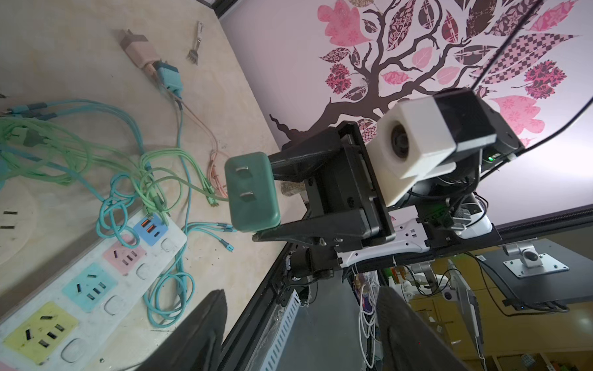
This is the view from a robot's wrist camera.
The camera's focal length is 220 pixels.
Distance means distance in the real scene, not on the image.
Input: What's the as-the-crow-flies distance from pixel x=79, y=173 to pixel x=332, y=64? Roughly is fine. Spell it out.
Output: Six hundred seventy-six millimetres
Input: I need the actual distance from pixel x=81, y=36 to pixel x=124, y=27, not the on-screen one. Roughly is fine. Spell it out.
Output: Ninety-three millimetres
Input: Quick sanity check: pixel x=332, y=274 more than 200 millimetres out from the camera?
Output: Yes
